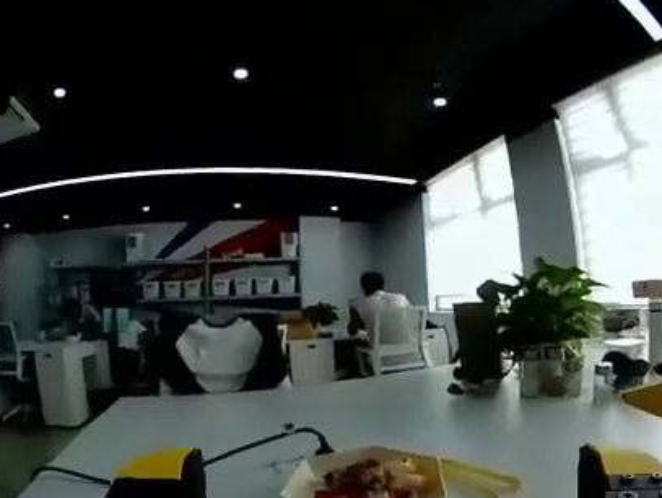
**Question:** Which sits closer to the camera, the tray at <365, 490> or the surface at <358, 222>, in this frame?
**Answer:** the tray at <365, 490>

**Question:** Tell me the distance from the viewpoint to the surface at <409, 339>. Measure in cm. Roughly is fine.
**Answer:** 259 centimetres

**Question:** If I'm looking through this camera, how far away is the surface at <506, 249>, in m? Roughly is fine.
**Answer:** 2.94 metres

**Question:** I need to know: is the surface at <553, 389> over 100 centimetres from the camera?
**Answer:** nope

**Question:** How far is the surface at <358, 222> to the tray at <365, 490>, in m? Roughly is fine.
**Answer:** 5.43 metres

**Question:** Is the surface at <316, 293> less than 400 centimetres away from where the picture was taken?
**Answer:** nope

